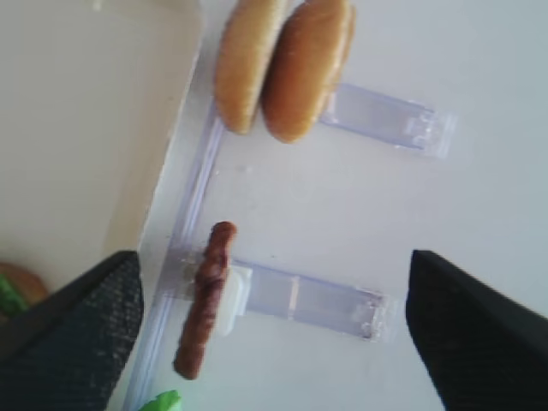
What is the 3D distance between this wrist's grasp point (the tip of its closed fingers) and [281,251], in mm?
191

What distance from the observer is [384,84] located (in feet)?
1.03

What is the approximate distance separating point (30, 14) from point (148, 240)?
0.566 feet

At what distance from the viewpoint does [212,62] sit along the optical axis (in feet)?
0.98

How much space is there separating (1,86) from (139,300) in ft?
0.80

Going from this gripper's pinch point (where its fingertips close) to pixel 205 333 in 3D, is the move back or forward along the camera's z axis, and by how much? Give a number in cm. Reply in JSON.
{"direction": "forward", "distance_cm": 9.2}

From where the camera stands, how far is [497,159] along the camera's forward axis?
327 mm

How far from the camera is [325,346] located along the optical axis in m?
0.32

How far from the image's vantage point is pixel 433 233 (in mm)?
324

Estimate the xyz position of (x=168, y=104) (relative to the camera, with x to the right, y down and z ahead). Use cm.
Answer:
(-7.7, -6.3, 29.9)

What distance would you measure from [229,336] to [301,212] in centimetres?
10.6

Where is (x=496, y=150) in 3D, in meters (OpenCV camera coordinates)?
(0.170, -0.032, 0.326)

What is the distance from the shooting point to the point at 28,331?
0.08 metres

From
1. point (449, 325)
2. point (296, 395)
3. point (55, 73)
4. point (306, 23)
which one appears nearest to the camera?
point (449, 325)

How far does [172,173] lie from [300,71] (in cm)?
13.0

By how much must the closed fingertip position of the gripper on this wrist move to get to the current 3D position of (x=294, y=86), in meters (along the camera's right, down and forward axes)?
(0.010, -0.082, 0.104)

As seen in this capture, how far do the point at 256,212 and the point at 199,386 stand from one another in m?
0.13

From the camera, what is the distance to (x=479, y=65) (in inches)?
12.69

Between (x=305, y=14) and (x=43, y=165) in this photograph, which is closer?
(x=305, y=14)

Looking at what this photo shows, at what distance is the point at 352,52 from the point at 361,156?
0.253 ft

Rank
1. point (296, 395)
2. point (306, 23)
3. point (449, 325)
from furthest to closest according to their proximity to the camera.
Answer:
1. point (296, 395)
2. point (306, 23)
3. point (449, 325)

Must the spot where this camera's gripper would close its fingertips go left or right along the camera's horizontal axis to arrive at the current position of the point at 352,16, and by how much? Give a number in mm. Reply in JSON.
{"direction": "right", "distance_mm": 41}

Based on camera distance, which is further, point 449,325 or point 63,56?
point 63,56

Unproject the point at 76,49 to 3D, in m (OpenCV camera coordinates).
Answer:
(-0.137, -0.098, 0.289)

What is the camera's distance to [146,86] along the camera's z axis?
29.6 centimetres

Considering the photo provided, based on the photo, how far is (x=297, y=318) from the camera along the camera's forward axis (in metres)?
0.32

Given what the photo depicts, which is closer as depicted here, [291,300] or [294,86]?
[294,86]
